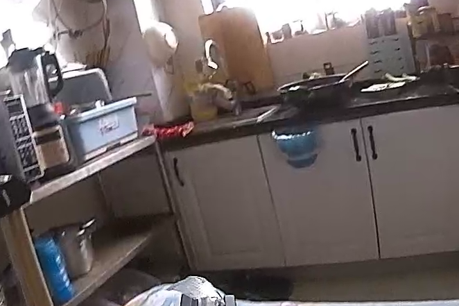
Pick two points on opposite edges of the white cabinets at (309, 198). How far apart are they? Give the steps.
Actual span ≈ 39.6 cm
Edges: (274, 204), (370, 188)
Apparent span = sqrt((370 - 274)^2 + (204 - 188)^2) = 97 px
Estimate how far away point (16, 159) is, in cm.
114.3
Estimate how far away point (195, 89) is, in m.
2.083
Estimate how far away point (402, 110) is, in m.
1.409
